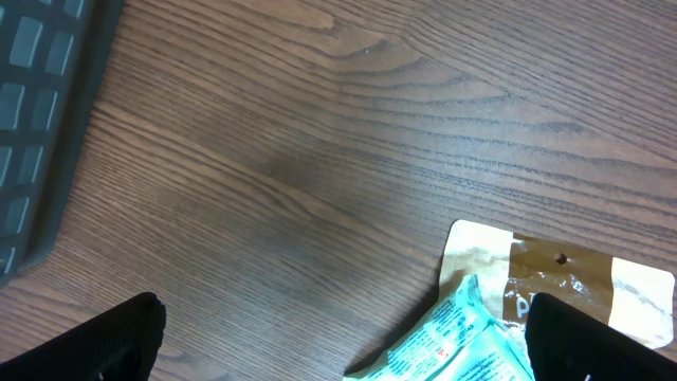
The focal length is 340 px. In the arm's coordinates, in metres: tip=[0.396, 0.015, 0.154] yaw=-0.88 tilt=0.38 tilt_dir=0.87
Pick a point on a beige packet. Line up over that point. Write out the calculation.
Beige packet: pixel (617, 289)
Spot straight below the gripper: (353, 219)
Offset right in the image ~ 0.186 m
Offset up in the image ~ -0.043 m
Image right, in the arm's axes = (cos(yaw), sin(yaw)) = (cos(-0.88), sin(-0.88)) = (0.637, -0.771)
Image up, in the arm's axes = (-sin(yaw), cos(yaw)) = (0.771, 0.637)
Move = offset right * image right + offset up * image up = 0.186 * (0.637, -0.771) + (-0.043) * (0.771, 0.637) = (0.085, -0.171) m
New position = tip + move = (0.396, 0.015) + (0.085, -0.171) = (0.481, -0.156) m
Distance to move = sqrt(0.085**2 + (-0.171)**2) = 0.191 m
Already lined up (within 0.02 m)? 0.191 >= 0.02, so no
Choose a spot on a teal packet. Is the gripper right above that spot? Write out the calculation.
Teal packet: pixel (457, 347)
Spot straight below the gripper: (353, 219)
Offset right in the image ~ 0.071 m
Offset up in the image ~ -0.078 m
Image right, in the arm's axes = (cos(yaw), sin(yaw)) = (cos(-0.88), sin(-0.88)) = (0.637, -0.771)
Image up, in the arm's axes = (-sin(yaw), cos(yaw)) = (0.771, 0.637)
Move = offset right * image right + offset up * image up = 0.071 * (0.637, -0.771) + (-0.078) * (0.771, 0.637) = (-0.015, -0.104) m
New position = tip + move = (0.396, 0.015) + (-0.015, -0.104) = (0.381, -0.089) m
Distance to move = sqrt((-0.015)**2 + (-0.104)**2) = 0.105 m
Lined up (within 0.02 m)? 0.105 >= 0.02, so no
